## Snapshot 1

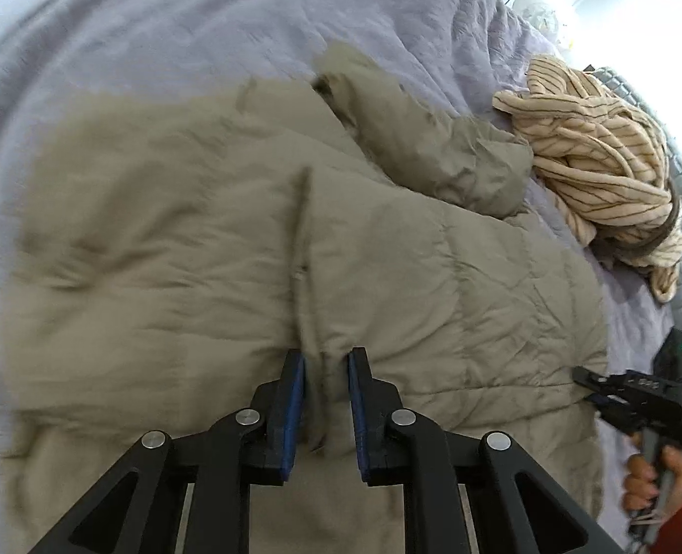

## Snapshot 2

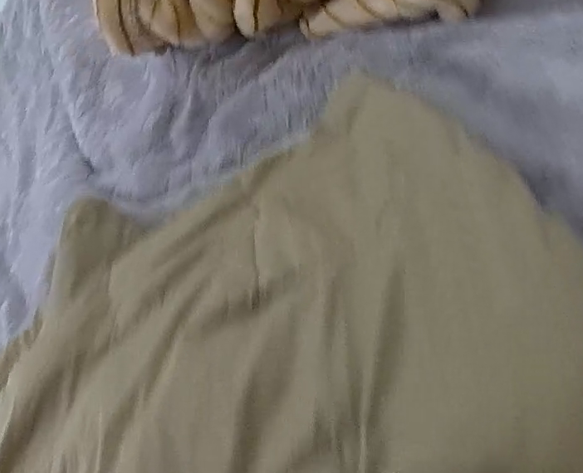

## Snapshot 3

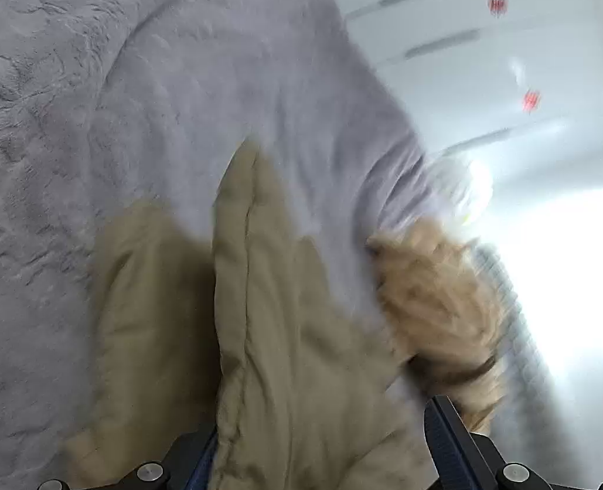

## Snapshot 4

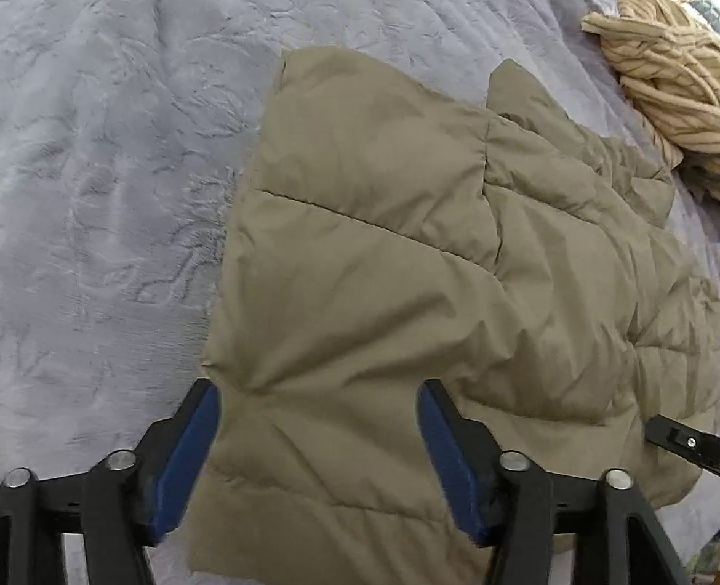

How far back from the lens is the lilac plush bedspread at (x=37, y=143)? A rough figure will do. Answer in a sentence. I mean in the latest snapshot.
Relative to the camera, the lilac plush bedspread at (x=37, y=143) sits at a depth of 15 centimeters.
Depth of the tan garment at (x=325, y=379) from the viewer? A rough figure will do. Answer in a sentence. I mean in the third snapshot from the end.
The tan garment at (x=325, y=379) is at a depth of 15 centimeters.
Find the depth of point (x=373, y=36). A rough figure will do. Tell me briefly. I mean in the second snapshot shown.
Along the camera's viewing axis, point (x=373, y=36) is 28 centimeters out.
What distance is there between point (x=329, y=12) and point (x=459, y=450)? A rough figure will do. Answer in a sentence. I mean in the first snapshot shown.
Measured in 3D, the distance from point (x=329, y=12) to point (x=459, y=450) is 55 centimeters.
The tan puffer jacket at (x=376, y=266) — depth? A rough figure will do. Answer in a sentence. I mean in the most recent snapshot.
The tan puffer jacket at (x=376, y=266) sits 17 centimeters from the camera.
